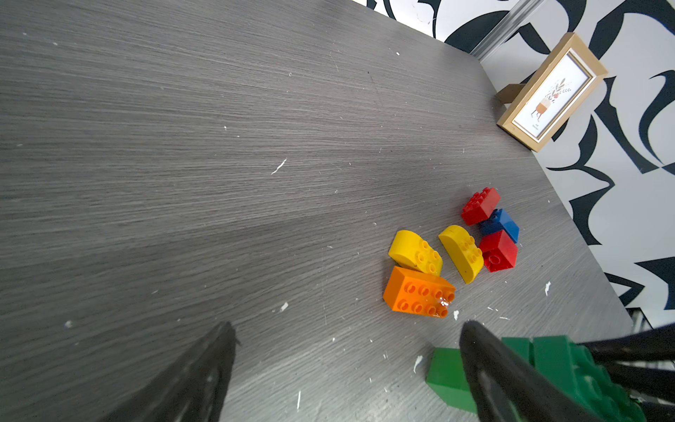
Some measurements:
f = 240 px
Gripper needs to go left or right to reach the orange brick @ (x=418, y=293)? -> right
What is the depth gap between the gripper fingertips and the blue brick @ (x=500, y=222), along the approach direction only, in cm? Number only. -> 21.6
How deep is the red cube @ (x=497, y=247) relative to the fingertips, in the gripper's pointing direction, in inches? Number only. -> 7.1
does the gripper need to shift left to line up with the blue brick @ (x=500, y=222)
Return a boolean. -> False
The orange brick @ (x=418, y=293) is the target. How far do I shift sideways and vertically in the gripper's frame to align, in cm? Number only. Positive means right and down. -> (6.7, 7.6)
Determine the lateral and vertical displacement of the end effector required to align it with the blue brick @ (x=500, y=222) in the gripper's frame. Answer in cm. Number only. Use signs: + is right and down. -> (21.5, 8.0)
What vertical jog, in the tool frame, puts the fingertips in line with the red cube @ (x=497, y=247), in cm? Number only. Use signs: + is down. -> 9.3
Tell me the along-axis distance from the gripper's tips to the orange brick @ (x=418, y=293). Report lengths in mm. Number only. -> 93
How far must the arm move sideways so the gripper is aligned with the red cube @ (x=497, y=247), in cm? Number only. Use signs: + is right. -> 19.4
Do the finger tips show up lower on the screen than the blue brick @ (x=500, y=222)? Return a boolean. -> True
